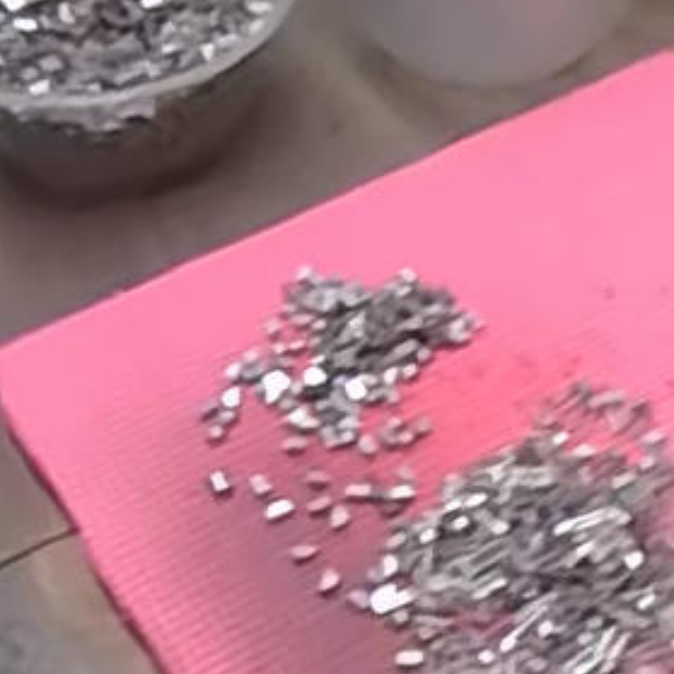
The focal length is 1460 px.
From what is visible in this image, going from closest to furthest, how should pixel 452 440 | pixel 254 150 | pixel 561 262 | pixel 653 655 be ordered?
1. pixel 653 655
2. pixel 452 440
3. pixel 561 262
4. pixel 254 150

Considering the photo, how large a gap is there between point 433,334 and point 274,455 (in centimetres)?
6.5

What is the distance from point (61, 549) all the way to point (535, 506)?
136mm

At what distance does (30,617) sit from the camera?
1.329ft

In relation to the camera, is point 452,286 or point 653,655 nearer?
point 653,655

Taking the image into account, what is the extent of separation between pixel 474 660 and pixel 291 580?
0.054m

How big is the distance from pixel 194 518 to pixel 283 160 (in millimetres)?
182

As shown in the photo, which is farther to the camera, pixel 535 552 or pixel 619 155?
pixel 619 155

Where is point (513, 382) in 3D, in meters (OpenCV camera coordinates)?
(0.052, 0.014, 0.431)

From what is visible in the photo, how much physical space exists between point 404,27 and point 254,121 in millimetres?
61

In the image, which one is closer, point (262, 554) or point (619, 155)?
point (262, 554)

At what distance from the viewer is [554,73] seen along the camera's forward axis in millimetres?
560

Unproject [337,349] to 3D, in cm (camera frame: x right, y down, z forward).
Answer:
(0.0, 0.4, 43.6)

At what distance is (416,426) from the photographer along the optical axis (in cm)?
41.9

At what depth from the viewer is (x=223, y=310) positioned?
0.451 m

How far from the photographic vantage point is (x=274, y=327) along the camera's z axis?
44.7 cm

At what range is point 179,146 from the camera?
0.505 metres

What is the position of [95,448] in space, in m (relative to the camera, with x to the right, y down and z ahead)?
(-0.071, 0.033, 0.429)

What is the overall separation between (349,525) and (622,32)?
0.254m

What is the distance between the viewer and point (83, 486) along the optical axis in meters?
0.423

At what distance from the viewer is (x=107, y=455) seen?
0.427 m

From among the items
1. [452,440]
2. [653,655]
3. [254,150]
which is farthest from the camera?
[254,150]

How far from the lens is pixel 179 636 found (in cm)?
38.3
